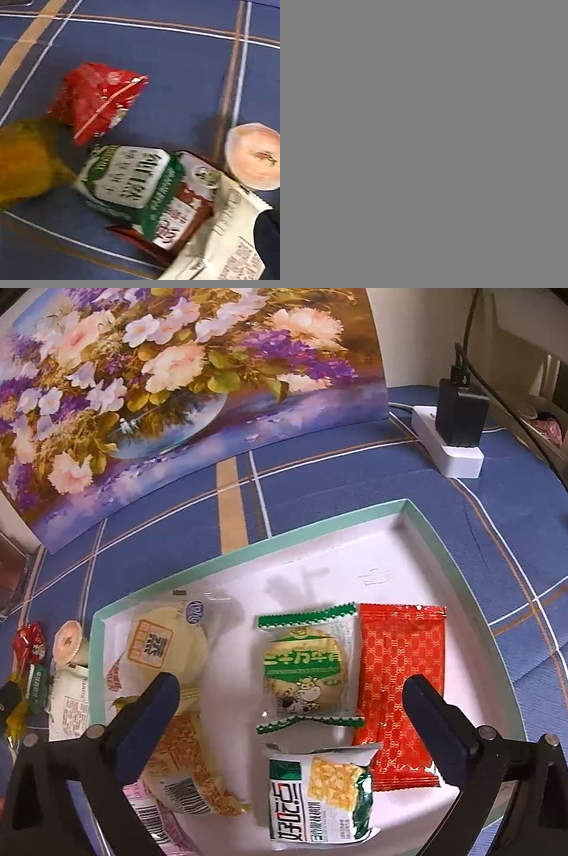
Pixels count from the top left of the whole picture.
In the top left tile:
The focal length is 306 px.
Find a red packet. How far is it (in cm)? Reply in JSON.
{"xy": [98, 98], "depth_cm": 21.4}
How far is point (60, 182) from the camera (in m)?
0.21
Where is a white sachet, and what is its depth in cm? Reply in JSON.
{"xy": [218, 268], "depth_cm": 15.0}
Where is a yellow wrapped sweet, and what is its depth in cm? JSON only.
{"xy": [7, 168], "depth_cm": 19.8}
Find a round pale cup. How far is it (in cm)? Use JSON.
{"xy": [259, 156], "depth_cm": 17.9}
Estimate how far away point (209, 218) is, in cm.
17.4
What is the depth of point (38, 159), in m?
0.20
